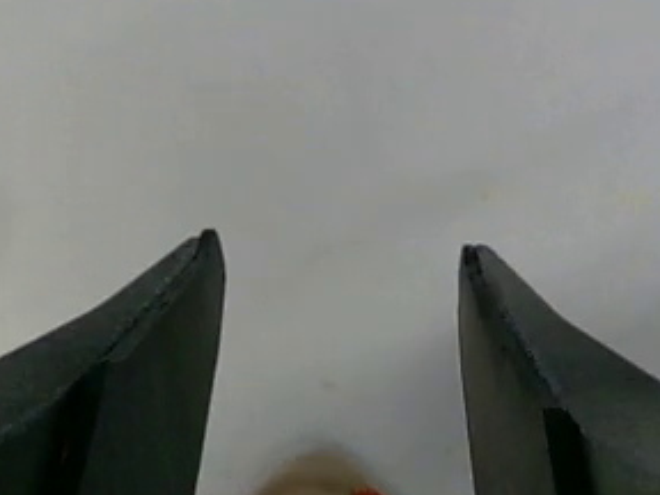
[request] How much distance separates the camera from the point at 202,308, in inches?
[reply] 5.3 in.
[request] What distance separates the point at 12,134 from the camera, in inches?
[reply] 14.4 in.
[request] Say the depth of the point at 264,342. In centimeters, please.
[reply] 36.8 cm.
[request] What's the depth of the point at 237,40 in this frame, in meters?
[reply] 0.393 m.
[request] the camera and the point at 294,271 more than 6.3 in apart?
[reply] Yep.
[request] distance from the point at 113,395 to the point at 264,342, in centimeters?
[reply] 27.6 cm.
